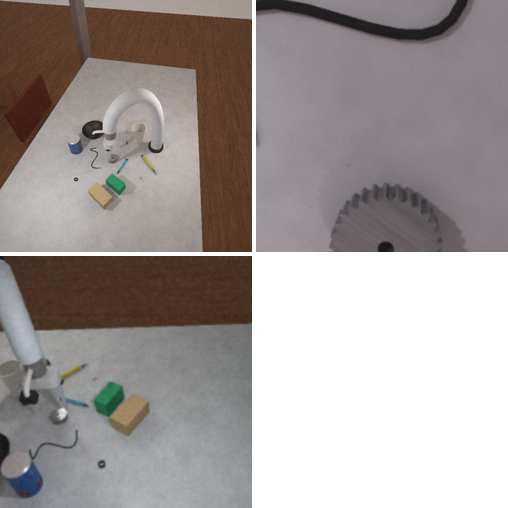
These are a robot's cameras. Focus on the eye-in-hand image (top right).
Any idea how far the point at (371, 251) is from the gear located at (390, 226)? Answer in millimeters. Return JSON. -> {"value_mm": 16}
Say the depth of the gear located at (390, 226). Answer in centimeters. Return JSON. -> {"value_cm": 17.1}
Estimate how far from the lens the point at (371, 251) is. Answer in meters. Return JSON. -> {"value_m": 0.174}
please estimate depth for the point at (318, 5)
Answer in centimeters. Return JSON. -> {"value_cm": 17.6}
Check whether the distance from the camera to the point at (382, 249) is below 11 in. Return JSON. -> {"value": true}
